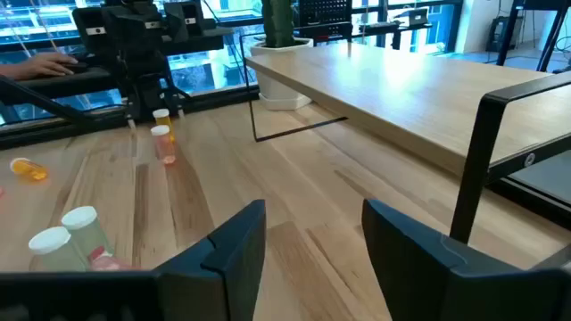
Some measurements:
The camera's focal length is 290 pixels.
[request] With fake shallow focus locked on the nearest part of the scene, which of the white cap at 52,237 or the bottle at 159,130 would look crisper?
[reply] the white cap
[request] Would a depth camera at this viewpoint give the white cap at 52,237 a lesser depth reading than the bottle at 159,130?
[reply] yes
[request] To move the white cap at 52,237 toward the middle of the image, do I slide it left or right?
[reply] right
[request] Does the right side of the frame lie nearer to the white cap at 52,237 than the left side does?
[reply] no
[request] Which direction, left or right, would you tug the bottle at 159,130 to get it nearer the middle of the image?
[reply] right
